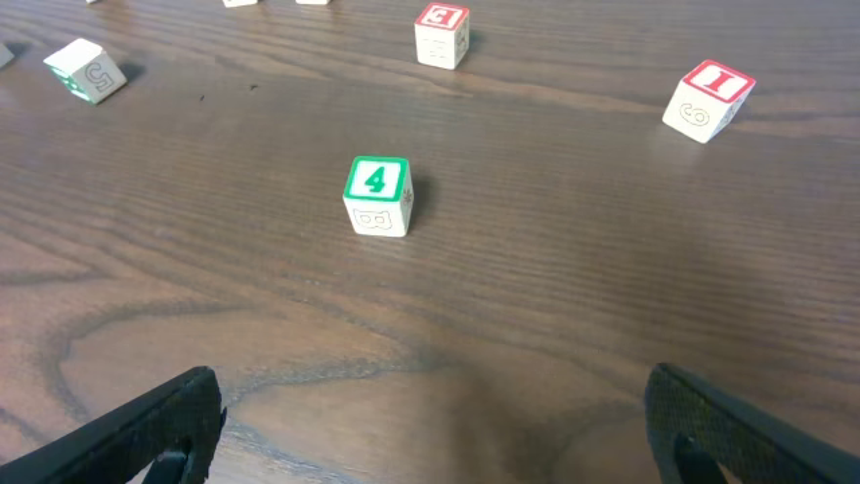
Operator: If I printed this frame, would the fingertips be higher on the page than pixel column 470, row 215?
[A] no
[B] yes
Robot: A
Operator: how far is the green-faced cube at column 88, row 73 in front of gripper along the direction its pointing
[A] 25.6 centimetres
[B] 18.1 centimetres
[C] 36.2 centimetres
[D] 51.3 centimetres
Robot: A
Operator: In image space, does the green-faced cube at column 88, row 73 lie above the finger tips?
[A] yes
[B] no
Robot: A
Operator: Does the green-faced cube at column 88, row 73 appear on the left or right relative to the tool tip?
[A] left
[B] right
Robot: A
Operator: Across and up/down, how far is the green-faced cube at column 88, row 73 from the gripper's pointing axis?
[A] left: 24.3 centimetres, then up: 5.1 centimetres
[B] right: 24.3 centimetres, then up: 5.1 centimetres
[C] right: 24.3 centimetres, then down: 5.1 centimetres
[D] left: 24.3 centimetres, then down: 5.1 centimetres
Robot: A
